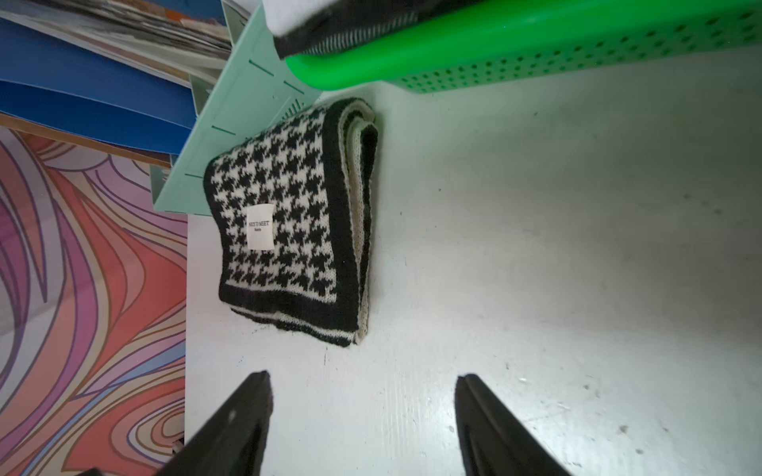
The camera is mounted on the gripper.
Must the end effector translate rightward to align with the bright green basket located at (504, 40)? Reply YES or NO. YES
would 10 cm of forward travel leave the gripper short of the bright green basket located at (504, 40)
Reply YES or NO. NO
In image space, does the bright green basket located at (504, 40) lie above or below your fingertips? above
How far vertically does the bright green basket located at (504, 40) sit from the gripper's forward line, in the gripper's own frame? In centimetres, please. 10.4 cm up
